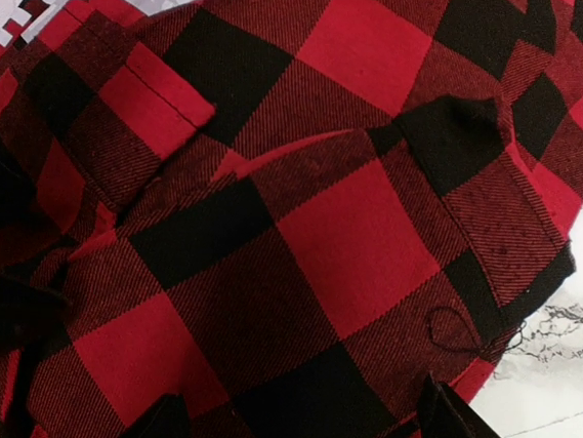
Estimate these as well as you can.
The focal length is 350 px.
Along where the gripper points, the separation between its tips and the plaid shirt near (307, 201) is 30 mm.
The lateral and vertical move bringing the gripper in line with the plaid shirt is 3 mm right and 53 mm up.
